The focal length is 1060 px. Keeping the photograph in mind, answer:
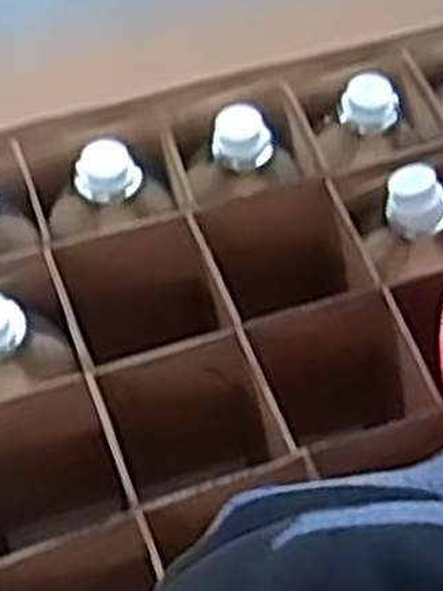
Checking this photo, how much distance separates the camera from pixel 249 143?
35.38 inches

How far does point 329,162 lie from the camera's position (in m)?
0.919

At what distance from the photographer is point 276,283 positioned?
94.0 cm

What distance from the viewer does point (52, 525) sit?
0.979 meters

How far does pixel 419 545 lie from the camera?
18.3 centimetres

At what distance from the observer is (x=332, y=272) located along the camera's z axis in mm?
940

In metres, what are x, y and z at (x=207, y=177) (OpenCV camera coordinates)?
(-0.011, -0.101, 0.927)

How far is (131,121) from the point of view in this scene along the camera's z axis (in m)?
0.952

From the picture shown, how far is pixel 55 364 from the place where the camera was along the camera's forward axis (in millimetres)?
855

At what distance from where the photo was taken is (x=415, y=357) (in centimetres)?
79.0

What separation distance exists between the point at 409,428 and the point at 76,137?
1.324 ft

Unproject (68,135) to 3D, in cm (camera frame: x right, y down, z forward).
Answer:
(-13.2, -13.9, 95.3)

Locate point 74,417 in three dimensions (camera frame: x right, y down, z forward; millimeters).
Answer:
(-112, 94, 817)
